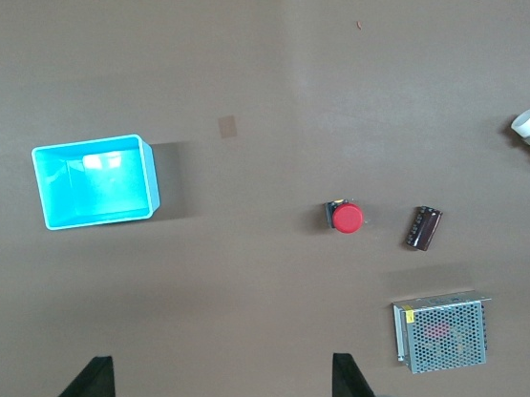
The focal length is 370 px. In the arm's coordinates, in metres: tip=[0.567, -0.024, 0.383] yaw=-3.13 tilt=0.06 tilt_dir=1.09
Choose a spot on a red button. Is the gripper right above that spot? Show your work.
Red button: at (348, 217)
Going straight down, the gripper lands at: (249, 228)
Gap right in the picture ~ 0.128 m
Gap up in the picture ~ 0.024 m
Picture right, in the arm's axes = (cos(yaw), sin(yaw)) = (cos(-3.13), sin(-3.13)) = (-1.000, -0.012)
Picture up, in the arm's axes = (-sin(yaw), cos(yaw)) = (0.012, -1.000)
Move = gap right * picture right + gap up * picture up = 0.128 * (-1.000, -0.012) + 0.024 * (0.012, -1.000) = (-0.128, -0.026) m
New position = tip + move = (0.567, -0.024) + (-0.128, -0.026) = (0.439, -0.050) m
Distance to move = sqrt((-0.128)**2 + (-0.026)**2) = 0.131 m
Lined up (within 0.02 m)? 0.131 >= 0.02, so no
